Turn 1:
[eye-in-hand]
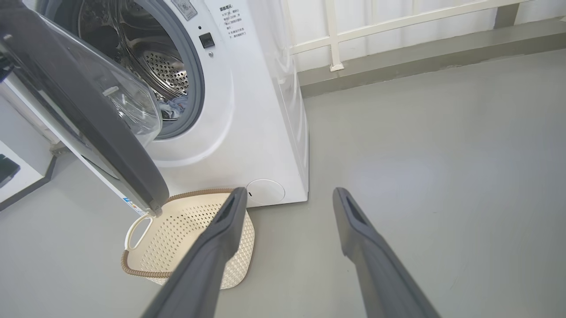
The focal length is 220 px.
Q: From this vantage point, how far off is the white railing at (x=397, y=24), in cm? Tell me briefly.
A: It's 102.9 centimetres away.
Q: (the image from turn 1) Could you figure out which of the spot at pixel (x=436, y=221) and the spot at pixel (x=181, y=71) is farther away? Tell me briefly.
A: The spot at pixel (x=181, y=71) is deeper.
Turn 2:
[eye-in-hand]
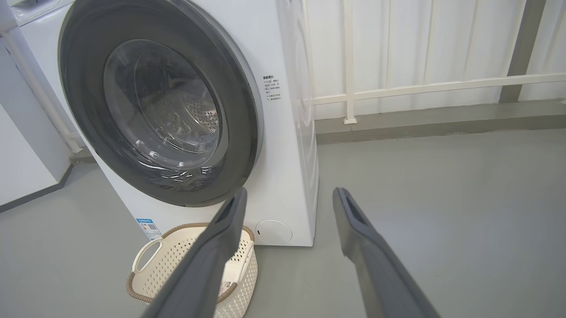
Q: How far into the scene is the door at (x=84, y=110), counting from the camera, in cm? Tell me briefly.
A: Roughly 49.1 centimetres.
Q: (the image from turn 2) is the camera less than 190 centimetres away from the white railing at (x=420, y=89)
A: Yes.
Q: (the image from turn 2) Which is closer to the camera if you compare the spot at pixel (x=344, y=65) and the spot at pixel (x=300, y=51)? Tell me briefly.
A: The spot at pixel (x=300, y=51).
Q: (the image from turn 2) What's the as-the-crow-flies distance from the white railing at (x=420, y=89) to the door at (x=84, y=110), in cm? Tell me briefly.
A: About 138.2 centimetres, straight-line.
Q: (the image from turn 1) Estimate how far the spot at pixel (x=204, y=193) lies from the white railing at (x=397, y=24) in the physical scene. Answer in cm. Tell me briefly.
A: Around 115.9 centimetres, point to point.
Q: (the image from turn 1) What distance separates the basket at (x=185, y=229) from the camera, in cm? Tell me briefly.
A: I'd estimate 63.4 centimetres.
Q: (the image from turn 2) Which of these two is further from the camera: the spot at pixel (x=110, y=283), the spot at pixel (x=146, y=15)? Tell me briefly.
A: I think the spot at pixel (x=110, y=283).
